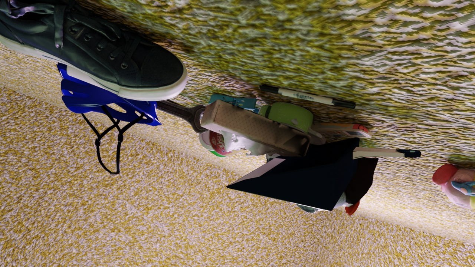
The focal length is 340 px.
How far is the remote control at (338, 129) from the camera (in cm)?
63.2
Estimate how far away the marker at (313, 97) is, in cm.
52.6
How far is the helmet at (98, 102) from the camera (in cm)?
71.7
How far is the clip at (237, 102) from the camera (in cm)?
69.7
